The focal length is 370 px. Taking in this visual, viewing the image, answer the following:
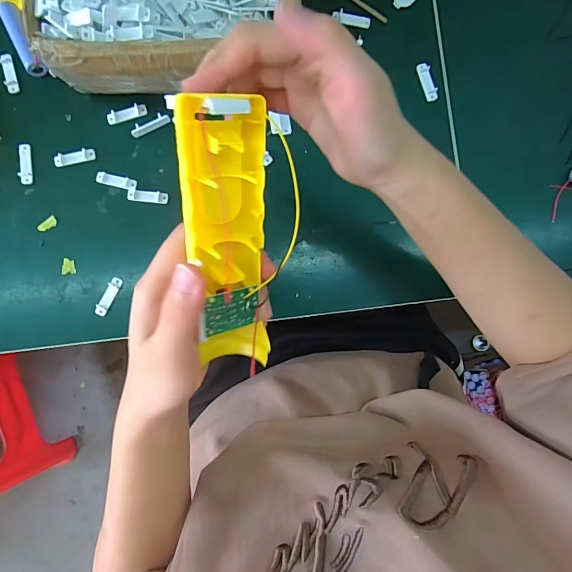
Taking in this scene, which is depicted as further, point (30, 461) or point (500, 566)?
point (30, 461)

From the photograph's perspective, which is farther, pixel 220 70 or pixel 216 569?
pixel 216 569

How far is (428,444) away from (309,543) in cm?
11.5

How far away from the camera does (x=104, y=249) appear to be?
35.5cm

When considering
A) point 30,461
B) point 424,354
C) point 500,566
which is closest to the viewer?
point 500,566

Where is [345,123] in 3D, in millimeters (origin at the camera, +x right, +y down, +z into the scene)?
(29, -81, 186)

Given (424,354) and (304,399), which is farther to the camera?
(424,354)

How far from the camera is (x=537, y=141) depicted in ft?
1.165

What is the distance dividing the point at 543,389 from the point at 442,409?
73 millimetres

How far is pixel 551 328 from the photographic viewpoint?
255mm

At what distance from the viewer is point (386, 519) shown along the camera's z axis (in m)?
0.215

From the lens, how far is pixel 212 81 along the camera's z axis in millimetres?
188

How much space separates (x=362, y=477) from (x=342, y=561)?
0.049 meters

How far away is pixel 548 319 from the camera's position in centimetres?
25.4

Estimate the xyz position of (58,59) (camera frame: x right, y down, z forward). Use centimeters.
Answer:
(-17.4, -17.3, 28.6)

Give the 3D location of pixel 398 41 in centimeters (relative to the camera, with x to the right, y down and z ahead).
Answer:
(10.9, -23.8, 36.4)

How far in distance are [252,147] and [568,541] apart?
0.253 metres

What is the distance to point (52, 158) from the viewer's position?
1.160 feet

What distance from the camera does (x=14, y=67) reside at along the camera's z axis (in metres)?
0.357

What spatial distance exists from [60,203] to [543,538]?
434 mm

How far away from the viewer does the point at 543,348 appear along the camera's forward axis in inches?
10.57

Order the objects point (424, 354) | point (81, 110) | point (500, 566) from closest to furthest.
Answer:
point (500, 566), point (81, 110), point (424, 354)

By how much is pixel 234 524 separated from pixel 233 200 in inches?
9.02
